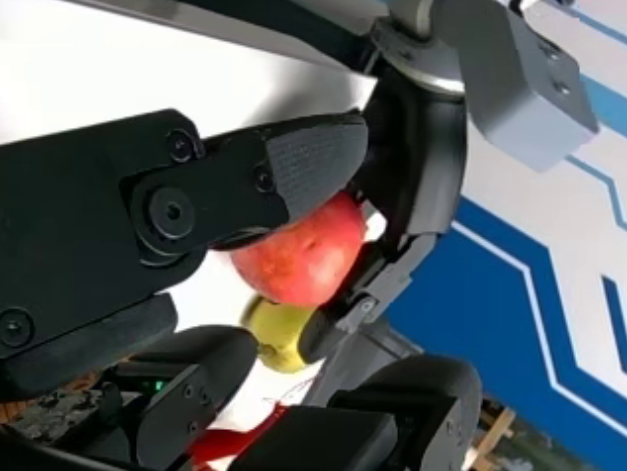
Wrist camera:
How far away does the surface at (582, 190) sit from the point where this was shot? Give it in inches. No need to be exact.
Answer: Approx. 30 inches
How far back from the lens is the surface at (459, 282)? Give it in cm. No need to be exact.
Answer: Approx. 88 centimetres
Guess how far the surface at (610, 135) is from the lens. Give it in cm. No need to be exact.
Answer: Approx. 74 centimetres
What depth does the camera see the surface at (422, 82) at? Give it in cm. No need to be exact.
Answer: Approx. 40 centimetres
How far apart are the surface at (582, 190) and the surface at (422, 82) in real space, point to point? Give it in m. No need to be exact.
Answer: Approx. 0.42 metres
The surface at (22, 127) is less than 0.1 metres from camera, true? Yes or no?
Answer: No
